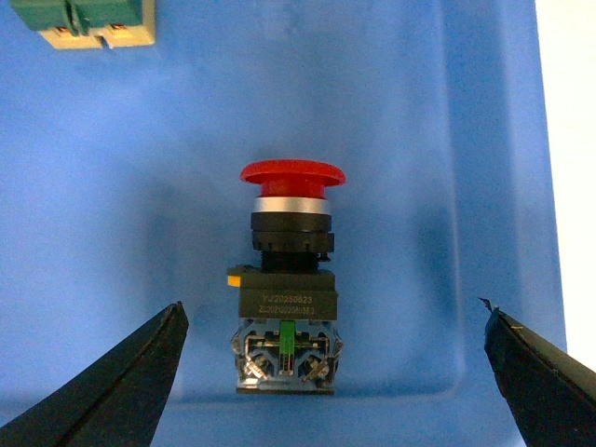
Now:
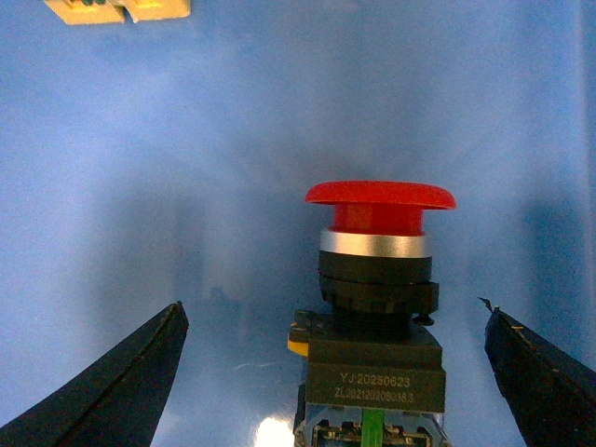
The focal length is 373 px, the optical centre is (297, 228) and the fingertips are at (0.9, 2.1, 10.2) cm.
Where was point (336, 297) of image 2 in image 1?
[261, 244]
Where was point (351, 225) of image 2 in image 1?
[272, 192]
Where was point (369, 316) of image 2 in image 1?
[284, 255]
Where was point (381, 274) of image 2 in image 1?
[292, 224]
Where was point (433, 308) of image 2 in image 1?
[330, 250]
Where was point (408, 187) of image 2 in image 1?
[310, 164]
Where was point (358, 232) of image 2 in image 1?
[277, 196]
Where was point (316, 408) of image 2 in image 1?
[246, 322]
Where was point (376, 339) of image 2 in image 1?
[289, 271]
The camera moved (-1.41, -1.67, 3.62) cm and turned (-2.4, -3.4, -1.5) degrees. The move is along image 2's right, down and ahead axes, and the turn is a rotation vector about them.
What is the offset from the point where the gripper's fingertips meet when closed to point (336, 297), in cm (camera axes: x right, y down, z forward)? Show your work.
Match in image 1: (261, 244)
Lens distortion: small
Without the rotation = (261, 244) rotated by (2.4, 3.4, 1.5) degrees = (283, 228)
Parallax in y = 228 - 297 = -69 px
Pixels from centre = 228 - 228 = 0 px
Depth = (focal length * move down - pixels from centre * move ahead) / parallax = (373 * (-1.67) - 0 * 3.62) / (-69) = (-622.91 - 0) / (-69) = -622.91 / (-69) = 9.0 cm
Right of the camera = (x - centre x) * depth / focal length = (336 - 297) * 9.0 / 373 = 0.9 cm
Down from the camera = (y - centre y) * depth / focal length = (297 - 228) * 9.0 / 373 = 1.7 cm
From the fingertips = (right, down, depth) - fingertips = (0.9, 1.7, 9.0) - (0.9, 2.1, 10.2) = (0.0, -0.4, -1.2) cm
Between the fingers? yes
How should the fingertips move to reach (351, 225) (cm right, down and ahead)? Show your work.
Match in image 1: (272, 192)
Lens distortion: small
Without the rotation = (272, 192) rotated by (2.4, 3.4, 1.5) degrees = (295, 176)
Parallax in x = 295 - 351 = -56 px
Pixels from centre = 295 - 297 = -2 px
Depth = (focal length * move right - pixels from centre * move ahead) / parallax = (373 * (-1.41) - (-2) * 3.62) / (-56) = (-525.93 - (-7.24)) / (-56) = -518.69 / (-56) = 9.3 cm
Right of the camera = (x - centre x) * depth / focal length = (351 - 297) * 9.3 / 373 = 1.3 cm
Down from the camera = (y - centre y) * depth / focal length = (225 - 228) * 9.3 / 373 = -0.1 cm
From the fingertips = (right, down, depth) - fingertips = (1.3, -0.1, 9.3) - (0.9, 2.1, 10.2) = (0.4, -2.2, -0.9) cm
Between the fingers? no
